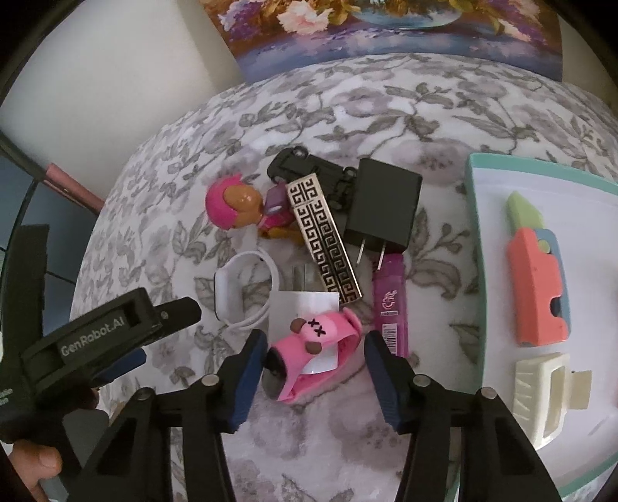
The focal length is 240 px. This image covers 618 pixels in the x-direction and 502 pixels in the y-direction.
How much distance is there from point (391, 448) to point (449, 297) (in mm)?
97

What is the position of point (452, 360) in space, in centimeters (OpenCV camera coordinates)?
(8.0, 5.0, 11.2)

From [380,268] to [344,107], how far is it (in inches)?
7.39

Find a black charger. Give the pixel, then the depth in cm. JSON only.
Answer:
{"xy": [382, 208], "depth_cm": 12.6}

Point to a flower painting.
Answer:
[386, 34]

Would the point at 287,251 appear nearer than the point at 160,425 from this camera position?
No

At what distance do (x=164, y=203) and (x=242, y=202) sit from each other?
0.226 metres

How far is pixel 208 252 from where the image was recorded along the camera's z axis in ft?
0.678

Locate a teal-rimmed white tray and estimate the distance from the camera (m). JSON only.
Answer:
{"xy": [494, 277], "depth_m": 0.114}

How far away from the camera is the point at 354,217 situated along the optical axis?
0.126 meters

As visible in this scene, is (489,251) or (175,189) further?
(175,189)

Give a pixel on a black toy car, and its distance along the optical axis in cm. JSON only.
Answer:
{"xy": [304, 165], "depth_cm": 15.9}

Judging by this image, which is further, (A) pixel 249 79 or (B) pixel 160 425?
(A) pixel 249 79

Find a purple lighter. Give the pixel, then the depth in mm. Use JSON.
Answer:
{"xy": [390, 309], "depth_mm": 126}

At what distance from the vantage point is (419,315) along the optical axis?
128 millimetres

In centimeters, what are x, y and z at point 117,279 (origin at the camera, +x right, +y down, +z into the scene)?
(-30.5, 1.2, 27.7)

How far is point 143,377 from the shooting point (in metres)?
0.194

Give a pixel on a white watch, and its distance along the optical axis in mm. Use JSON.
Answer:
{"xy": [236, 290], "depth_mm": 168}

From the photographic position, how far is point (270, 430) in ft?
0.441

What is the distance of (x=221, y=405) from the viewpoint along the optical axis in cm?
6.6

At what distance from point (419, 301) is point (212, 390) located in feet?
0.385

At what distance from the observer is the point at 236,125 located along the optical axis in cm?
27.8

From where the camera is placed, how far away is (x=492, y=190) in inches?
4.97
